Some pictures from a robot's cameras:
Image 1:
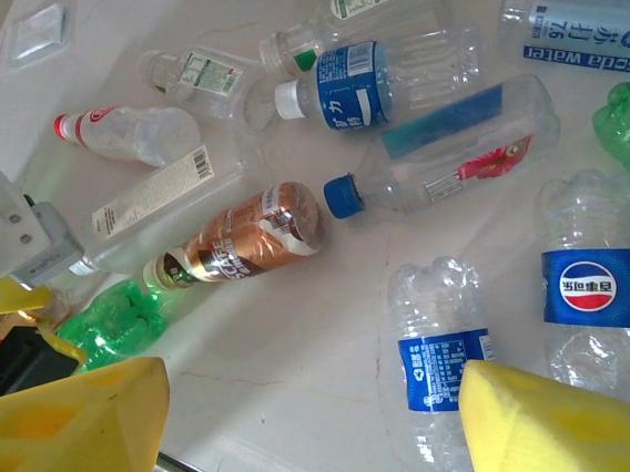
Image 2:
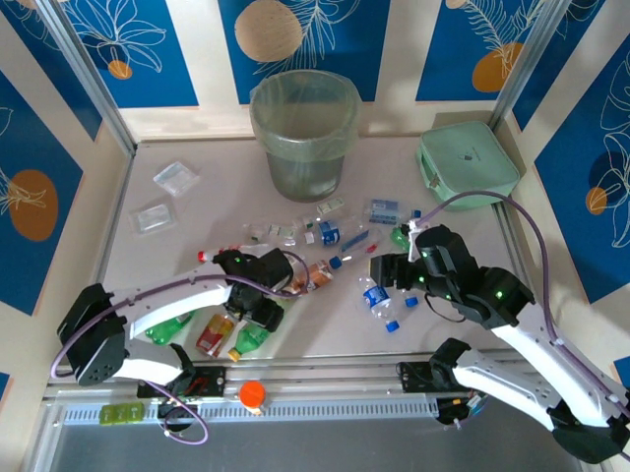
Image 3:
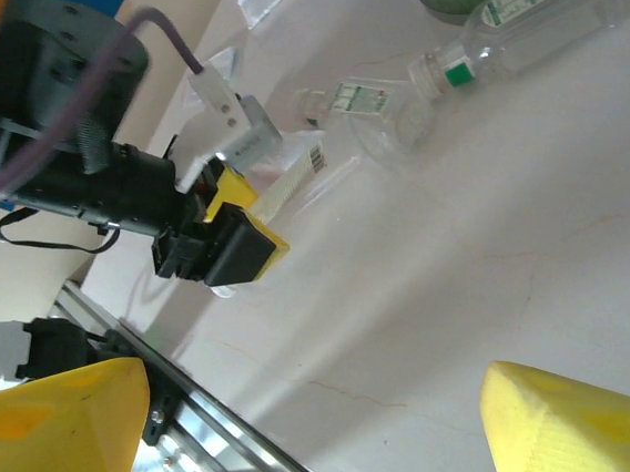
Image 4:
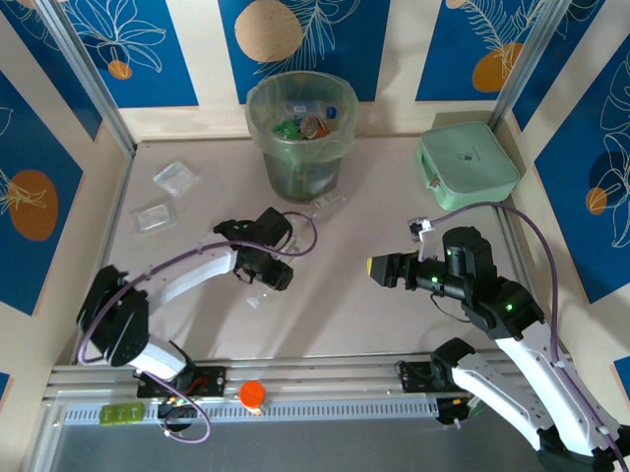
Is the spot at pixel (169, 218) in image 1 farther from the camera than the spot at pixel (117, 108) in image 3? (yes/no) yes
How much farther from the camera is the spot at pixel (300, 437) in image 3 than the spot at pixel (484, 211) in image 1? 0.067 meters
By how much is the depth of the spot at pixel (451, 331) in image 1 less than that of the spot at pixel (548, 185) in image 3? 0.082 meters
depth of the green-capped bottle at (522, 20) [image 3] around 0.336 meters
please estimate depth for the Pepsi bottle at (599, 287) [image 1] around 0.232 meters
